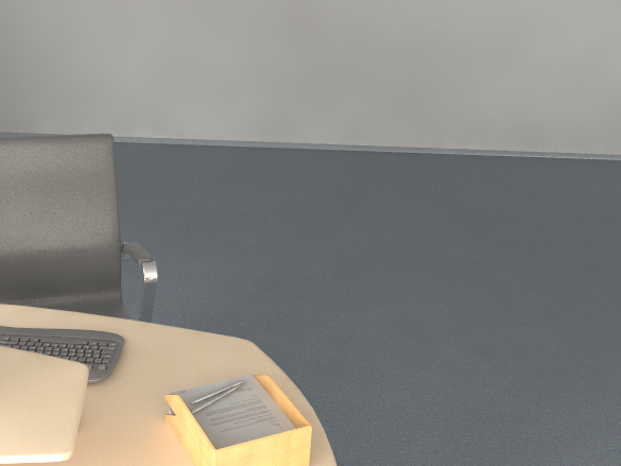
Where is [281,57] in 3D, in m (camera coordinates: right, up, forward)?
(-0.18, 1.15, 6.24)

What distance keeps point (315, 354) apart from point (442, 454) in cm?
81

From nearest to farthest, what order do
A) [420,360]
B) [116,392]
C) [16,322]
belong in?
[116,392], [16,322], [420,360]

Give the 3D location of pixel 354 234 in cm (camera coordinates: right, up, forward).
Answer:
(24, -1, 519)

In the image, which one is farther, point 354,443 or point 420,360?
point 420,360

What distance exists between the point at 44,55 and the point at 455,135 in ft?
9.06

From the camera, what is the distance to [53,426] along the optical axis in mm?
1958

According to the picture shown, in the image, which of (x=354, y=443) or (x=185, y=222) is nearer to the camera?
(x=354, y=443)

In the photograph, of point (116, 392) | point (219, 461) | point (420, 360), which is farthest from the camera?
point (420, 360)

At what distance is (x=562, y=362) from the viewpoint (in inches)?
159

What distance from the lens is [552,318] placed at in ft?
14.4

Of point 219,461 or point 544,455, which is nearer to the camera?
point 219,461

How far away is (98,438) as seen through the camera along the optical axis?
219cm

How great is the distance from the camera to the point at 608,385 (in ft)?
12.7

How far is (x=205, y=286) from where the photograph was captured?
14.8 ft

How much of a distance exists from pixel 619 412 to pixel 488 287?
114cm

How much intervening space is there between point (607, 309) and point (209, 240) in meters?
2.07

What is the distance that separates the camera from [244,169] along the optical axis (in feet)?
19.8

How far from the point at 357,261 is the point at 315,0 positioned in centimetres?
208

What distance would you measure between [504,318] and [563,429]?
882 millimetres

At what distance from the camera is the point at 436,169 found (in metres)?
6.28

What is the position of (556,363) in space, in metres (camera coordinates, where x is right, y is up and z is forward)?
(1.07, -0.57, 4.02)

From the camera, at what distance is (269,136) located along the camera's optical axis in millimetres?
6449
